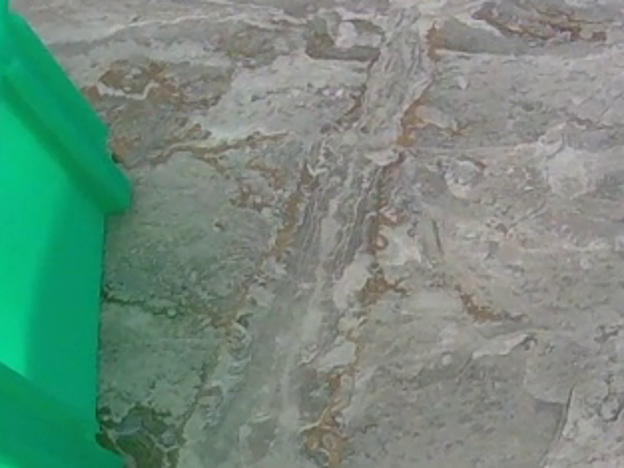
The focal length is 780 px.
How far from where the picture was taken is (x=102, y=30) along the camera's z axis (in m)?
0.29

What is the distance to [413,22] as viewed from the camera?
259 mm

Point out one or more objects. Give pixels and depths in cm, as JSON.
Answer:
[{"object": "green bin", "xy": [8, 327], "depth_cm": 18.5}]

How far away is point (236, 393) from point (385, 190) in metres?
0.07

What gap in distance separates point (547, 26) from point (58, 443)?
0.19m

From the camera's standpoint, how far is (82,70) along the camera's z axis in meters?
0.29

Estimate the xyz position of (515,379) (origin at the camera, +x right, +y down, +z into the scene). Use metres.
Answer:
(0.051, 0.037, 0.194)

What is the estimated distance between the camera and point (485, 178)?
22.5 centimetres

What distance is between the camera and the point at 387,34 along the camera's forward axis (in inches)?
10.21

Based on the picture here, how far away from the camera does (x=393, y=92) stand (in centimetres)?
24.7

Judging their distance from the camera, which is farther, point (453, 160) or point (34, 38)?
point (453, 160)

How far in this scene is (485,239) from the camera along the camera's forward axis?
215 mm

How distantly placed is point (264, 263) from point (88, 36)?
124 millimetres

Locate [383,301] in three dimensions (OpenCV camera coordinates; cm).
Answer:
(2.0, 1.9, 21.3)

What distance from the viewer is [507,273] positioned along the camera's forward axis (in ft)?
0.69

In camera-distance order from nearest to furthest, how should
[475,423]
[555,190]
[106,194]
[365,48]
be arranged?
[475,423]
[555,190]
[106,194]
[365,48]

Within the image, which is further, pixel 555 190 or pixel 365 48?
pixel 365 48

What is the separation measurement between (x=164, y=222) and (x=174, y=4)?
0.300 feet
